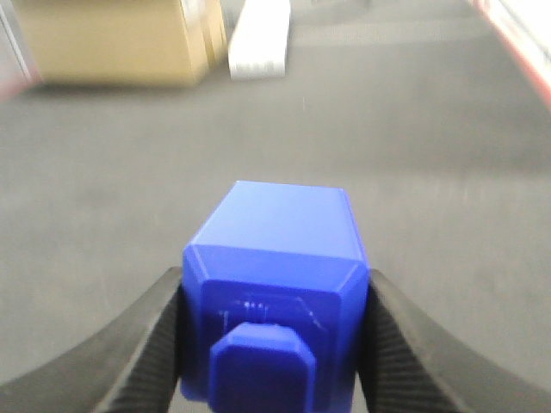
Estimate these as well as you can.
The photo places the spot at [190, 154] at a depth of 754 mm.
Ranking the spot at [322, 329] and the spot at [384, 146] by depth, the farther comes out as the spot at [384, 146].
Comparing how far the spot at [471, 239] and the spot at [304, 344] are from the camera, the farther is the spot at [471, 239].
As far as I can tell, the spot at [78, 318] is 463 mm from the camera.
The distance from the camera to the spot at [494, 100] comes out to 826 mm.
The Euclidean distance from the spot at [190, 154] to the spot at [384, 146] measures 336 mm.
